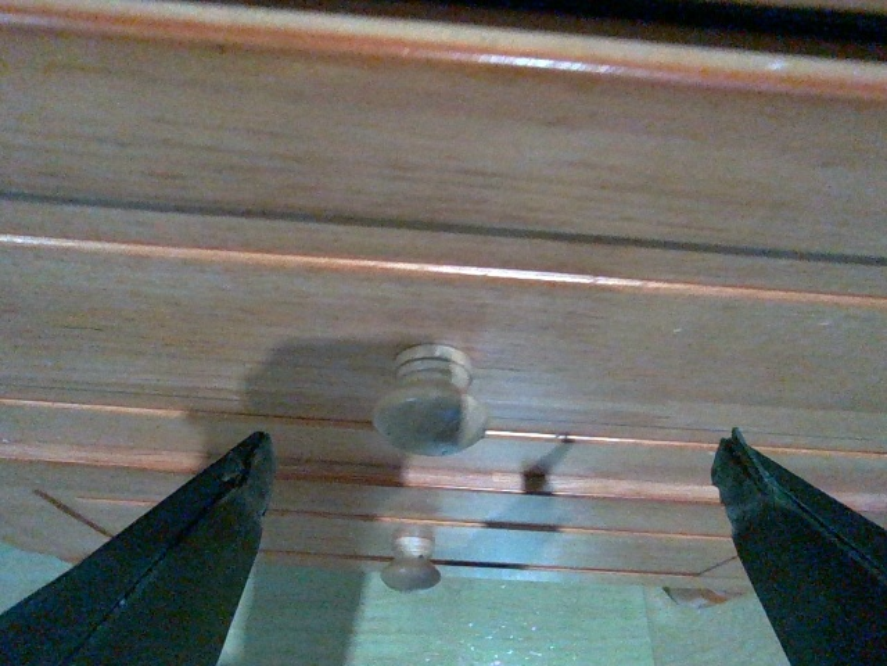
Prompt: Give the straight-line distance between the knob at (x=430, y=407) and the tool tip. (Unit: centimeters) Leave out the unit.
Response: 1.6

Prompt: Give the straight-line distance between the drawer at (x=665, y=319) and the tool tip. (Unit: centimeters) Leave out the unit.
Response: 3.9

